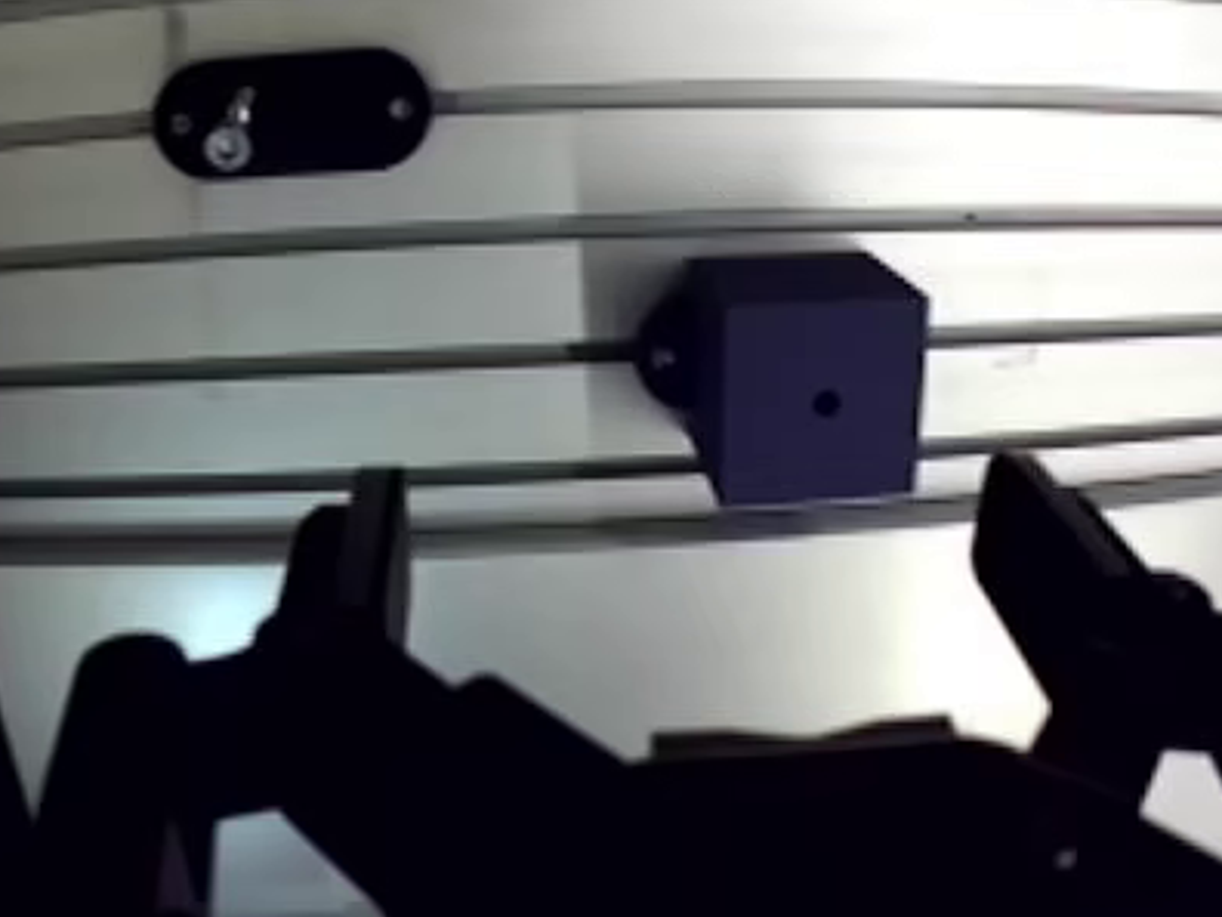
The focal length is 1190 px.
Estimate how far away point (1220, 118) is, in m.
0.438
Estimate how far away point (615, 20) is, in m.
0.426
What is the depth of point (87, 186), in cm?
44.2
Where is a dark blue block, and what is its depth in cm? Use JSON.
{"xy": [810, 368], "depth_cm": 39.6}
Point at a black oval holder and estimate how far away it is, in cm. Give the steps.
Pixel: (291, 115)
Edge pixels: (151, 122), (432, 105)
Size in pixels = √((432 - 151)² + (122 - 105)²) = 282 px
Physical size ≈ 10.5 cm
Depth = focal length × physical size / size in pixels = 1190 × 10.5 / 282 = 44.3 cm
